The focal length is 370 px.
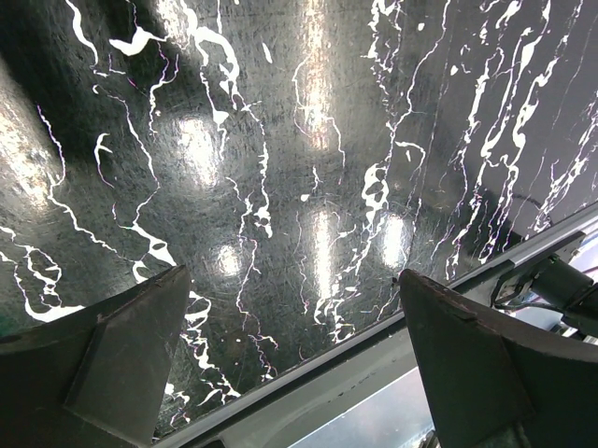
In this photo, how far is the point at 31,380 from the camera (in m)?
0.061

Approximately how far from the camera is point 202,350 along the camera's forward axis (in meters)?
0.280

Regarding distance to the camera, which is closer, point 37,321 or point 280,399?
point 37,321

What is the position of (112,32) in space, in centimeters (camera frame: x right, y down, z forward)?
(-7.6, -7.9, 14.6)

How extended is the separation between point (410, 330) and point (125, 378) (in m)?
0.098

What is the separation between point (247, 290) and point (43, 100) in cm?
16.9

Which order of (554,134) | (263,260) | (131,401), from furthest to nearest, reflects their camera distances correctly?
(554,134)
(263,260)
(131,401)

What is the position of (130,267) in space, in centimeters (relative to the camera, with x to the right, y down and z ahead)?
(-9.8, 2.3, 20.9)

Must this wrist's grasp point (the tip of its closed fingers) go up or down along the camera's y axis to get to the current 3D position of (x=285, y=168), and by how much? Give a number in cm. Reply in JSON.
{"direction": "up", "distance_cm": 5.6}

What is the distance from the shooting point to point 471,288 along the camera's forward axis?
475 millimetres

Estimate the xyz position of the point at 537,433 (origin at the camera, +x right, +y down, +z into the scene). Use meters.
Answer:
(0.044, 0.039, 0.068)

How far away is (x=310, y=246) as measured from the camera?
0.907ft

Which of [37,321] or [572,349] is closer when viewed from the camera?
[572,349]

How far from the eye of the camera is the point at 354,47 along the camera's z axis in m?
0.204

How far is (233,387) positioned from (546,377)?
0.308m

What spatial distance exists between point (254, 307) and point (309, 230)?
0.075m

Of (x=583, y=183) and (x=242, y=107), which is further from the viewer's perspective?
(x=583, y=183)

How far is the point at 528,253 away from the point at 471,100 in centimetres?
33.5

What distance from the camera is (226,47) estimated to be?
0.170 meters

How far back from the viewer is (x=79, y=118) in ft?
0.513

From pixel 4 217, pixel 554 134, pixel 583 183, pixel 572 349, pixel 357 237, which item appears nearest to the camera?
pixel 572 349

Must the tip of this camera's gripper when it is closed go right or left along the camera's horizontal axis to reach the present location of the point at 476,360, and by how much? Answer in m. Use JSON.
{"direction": "right", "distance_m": 0.045}

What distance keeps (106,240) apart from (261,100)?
11.1 cm

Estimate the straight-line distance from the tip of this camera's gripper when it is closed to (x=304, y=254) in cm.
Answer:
12.8

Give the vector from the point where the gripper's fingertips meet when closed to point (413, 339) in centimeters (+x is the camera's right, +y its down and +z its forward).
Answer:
(4.4, 2.3, -1.3)

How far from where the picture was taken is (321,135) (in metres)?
0.226

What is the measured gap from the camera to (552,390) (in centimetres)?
6.2
